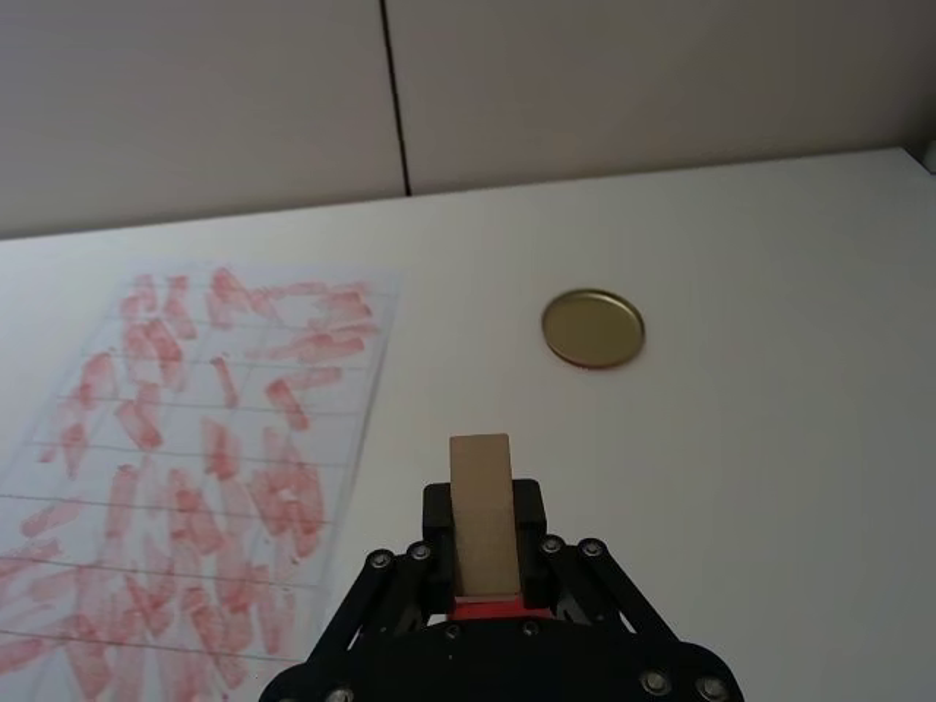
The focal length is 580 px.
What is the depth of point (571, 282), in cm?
39.4
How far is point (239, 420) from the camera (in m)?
0.333
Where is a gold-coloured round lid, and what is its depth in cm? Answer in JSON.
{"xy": [593, 328], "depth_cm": 36.5}
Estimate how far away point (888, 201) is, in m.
0.436
